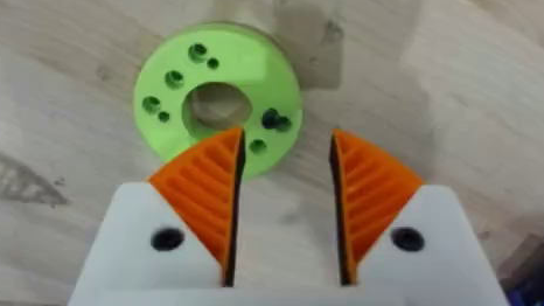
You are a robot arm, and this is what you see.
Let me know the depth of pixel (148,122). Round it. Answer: 23 centimetres, roughly.
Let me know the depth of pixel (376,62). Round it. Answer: 23 centimetres, roughly.
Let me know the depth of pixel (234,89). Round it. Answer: 23 centimetres, roughly.
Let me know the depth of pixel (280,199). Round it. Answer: 27 centimetres, roughly.
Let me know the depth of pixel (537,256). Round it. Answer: 30 centimetres, roughly.
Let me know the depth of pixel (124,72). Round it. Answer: 23 centimetres, roughly.
